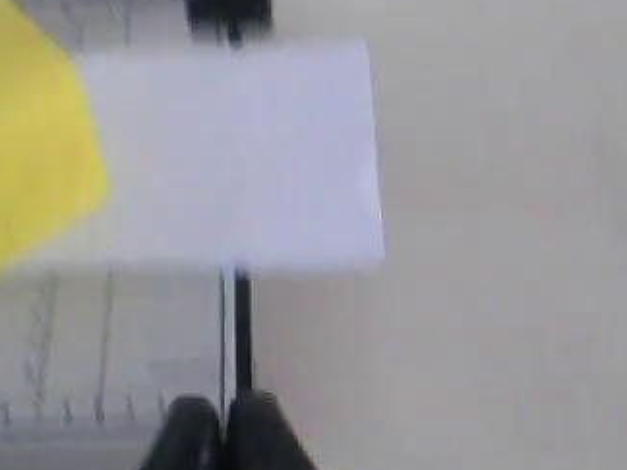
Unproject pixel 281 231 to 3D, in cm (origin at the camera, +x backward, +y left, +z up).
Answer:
(-34.0, 1.1, 0.1)

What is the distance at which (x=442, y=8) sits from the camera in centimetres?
46.5

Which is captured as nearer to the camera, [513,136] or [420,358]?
[420,358]

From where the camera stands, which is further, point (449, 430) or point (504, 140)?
point (504, 140)

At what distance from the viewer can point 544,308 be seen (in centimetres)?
36.6

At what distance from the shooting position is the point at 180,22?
40.8 cm

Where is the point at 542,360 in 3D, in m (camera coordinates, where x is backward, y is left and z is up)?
(-0.354, -0.082, -0.045)

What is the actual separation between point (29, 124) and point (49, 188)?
31mm

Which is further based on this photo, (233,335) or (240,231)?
(240,231)

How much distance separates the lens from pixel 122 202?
351 mm

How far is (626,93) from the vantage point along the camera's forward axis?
427 millimetres

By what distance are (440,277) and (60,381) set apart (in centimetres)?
15.1

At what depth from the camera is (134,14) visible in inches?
16.19

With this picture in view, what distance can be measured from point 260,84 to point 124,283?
0.105 meters

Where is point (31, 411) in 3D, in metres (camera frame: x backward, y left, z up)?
(-0.303, 0.091, -0.057)

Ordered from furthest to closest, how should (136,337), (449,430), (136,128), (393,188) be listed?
(393,188) > (136,128) > (449,430) > (136,337)

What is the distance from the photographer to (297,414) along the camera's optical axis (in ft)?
1.126

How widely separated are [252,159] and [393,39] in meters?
0.129

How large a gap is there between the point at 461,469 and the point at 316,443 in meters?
0.049

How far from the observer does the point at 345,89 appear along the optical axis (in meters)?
0.383

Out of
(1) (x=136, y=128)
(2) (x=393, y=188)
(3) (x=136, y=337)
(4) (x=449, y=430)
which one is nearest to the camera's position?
(3) (x=136, y=337)

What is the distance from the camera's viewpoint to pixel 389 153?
0.413m

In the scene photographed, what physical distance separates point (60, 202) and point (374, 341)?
126 millimetres
